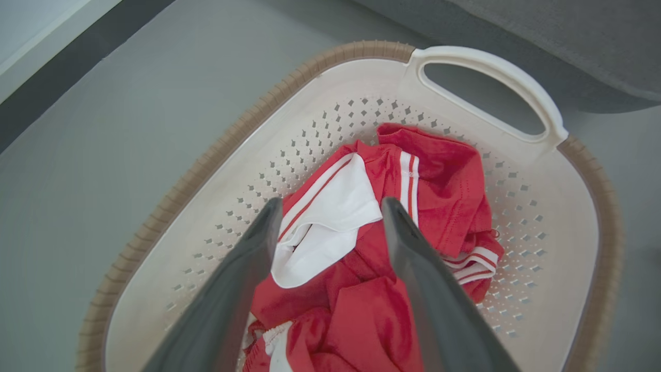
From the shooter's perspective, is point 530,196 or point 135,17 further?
point 135,17

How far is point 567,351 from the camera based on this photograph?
128 mm

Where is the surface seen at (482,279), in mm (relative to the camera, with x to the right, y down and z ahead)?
(125, 68, 205)

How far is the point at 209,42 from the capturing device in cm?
36.0

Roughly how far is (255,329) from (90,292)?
0.683 feet

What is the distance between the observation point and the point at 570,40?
0.212 metres

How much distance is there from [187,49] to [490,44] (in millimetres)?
396

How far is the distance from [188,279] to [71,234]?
22.0cm

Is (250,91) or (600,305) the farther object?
(250,91)

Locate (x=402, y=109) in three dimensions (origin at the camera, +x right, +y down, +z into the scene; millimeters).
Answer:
(64, -81, 229)

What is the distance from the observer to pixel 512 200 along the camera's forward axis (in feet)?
0.687

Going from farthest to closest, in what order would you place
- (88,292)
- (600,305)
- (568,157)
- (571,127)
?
(571,127)
(88,292)
(568,157)
(600,305)

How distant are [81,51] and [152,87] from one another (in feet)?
0.382

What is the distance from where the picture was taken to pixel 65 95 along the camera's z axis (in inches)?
12.89

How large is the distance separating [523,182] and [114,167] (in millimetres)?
437

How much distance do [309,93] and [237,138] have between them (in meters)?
0.068

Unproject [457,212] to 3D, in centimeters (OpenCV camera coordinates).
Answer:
(10.4, 1.2, 20.6)

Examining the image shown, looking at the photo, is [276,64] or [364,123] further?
[276,64]

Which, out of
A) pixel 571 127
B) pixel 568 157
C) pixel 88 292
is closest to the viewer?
pixel 568 157

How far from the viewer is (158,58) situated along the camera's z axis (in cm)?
35.0

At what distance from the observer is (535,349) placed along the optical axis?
5.68 inches

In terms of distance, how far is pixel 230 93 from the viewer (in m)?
0.337

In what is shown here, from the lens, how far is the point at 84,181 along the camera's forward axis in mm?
296
